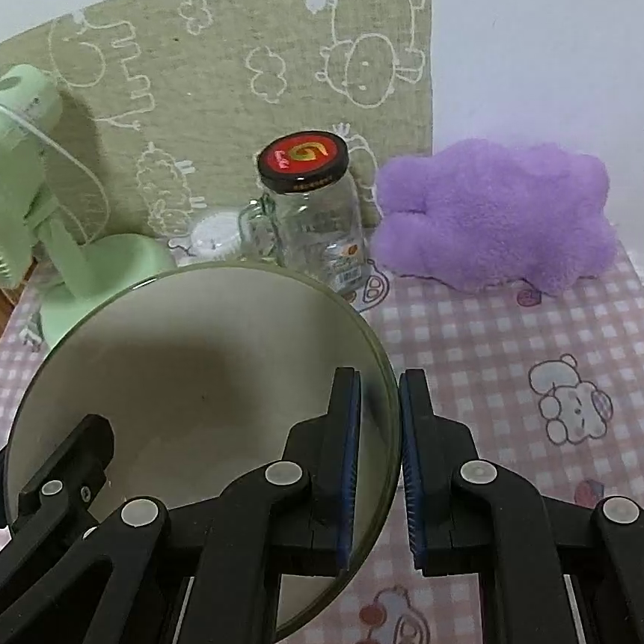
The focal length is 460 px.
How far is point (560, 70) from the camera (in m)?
0.368
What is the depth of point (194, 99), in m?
0.390
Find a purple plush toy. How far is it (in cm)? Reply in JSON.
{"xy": [476, 215], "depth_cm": 37.9}
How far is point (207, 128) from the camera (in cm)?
41.2
